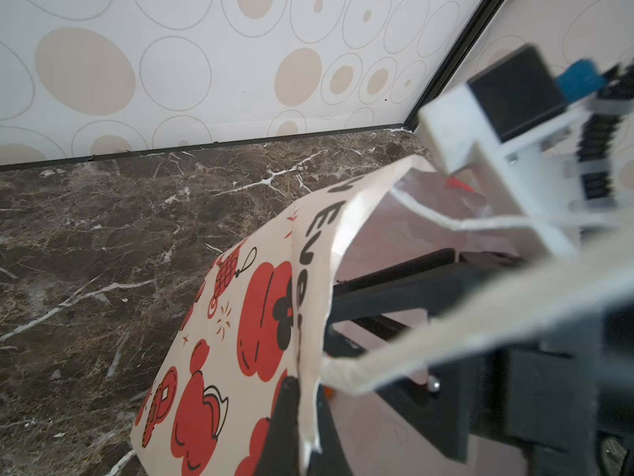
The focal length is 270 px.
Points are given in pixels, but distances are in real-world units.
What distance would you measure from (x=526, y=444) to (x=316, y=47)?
56.1 centimetres

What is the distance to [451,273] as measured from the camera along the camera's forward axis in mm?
102

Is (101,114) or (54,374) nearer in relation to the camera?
(54,374)

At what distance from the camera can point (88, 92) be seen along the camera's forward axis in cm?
34.5

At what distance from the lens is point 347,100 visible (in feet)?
2.073

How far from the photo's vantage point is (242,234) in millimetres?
397

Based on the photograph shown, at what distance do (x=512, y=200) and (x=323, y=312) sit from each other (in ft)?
0.279

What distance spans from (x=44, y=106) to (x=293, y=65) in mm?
382

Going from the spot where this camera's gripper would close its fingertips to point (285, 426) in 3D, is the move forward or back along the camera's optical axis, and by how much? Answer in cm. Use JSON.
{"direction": "back", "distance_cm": 2.5}

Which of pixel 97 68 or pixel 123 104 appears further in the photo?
pixel 123 104

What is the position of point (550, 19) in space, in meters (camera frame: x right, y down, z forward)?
(0.466, -0.410, 0.566)

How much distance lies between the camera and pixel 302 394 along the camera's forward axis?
0.265 feet

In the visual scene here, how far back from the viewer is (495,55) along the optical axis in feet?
2.126

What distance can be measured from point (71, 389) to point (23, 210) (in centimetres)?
22.2

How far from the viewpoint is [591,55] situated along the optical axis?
0.535m

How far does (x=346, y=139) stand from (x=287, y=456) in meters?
0.640

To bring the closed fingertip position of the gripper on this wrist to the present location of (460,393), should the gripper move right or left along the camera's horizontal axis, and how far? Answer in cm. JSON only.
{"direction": "right", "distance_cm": 5.9}

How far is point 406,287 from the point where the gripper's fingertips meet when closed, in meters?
0.056

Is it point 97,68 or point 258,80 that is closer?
point 97,68

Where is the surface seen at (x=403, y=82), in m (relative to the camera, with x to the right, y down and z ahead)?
(0.215, -0.367, 0.689)

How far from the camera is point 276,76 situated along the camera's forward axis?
487 millimetres

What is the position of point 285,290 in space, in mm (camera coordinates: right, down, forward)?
(-14, 21, 112)

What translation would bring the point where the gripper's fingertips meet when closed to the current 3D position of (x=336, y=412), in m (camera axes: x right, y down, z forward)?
(0.027, 0.131, 0.203)

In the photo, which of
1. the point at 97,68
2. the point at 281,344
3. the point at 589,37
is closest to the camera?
the point at 281,344

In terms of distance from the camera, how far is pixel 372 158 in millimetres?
630

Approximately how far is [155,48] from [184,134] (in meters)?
0.133

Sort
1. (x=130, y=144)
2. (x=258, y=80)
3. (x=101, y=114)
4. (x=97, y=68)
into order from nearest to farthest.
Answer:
(x=97, y=68)
(x=101, y=114)
(x=130, y=144)
(x=258, y=80)
